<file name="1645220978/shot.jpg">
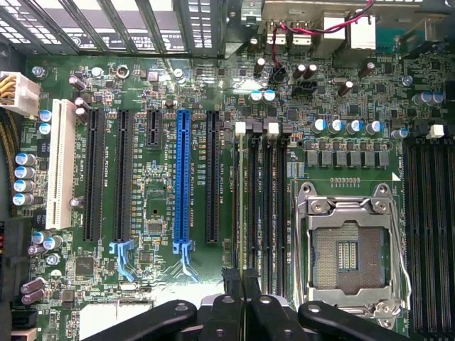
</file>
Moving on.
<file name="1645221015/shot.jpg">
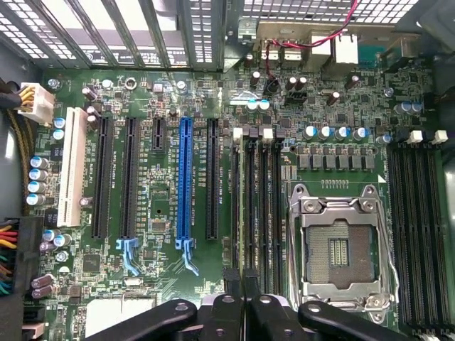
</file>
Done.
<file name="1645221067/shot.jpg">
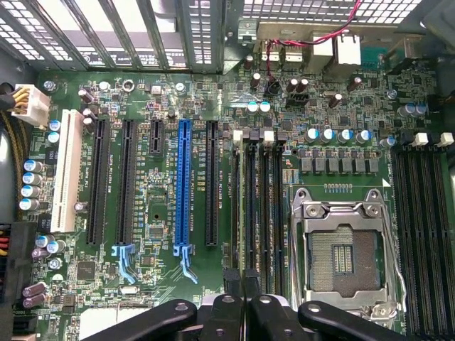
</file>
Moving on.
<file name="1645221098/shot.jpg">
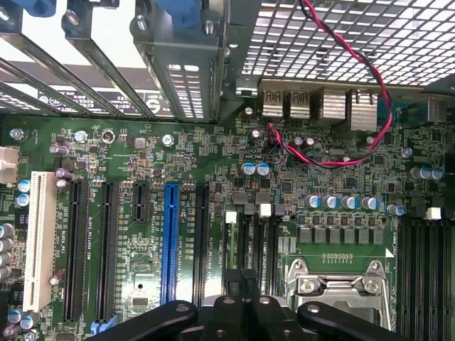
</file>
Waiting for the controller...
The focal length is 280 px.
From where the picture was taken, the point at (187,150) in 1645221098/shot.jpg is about 19.5cm away.
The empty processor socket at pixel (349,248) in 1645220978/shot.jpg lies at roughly 19.7cm from the camera.
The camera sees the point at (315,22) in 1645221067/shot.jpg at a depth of 19.4cm.
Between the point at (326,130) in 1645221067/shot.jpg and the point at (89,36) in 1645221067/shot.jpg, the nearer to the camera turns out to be the point at (89,36) in 1645221067/shot.jpg.
